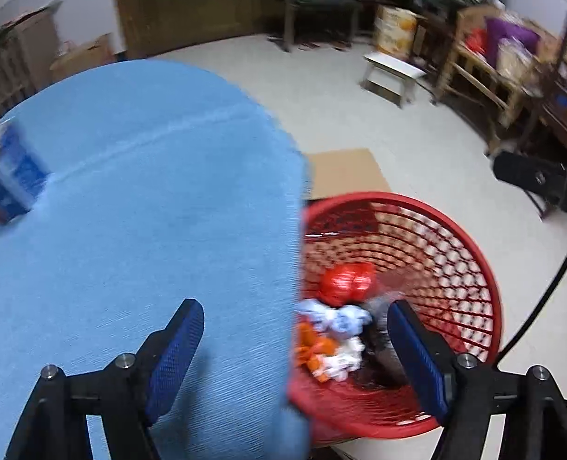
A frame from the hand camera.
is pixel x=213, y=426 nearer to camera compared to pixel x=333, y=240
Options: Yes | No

Yes

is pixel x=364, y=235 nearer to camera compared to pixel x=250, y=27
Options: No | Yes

Yes

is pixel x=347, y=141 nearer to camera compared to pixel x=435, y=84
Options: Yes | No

Yes

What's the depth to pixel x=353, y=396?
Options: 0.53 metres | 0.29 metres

0.29 metres

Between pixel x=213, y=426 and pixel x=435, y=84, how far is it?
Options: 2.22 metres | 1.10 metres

2.22 metres

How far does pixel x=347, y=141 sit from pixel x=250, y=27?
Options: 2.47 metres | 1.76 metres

1.76 metres

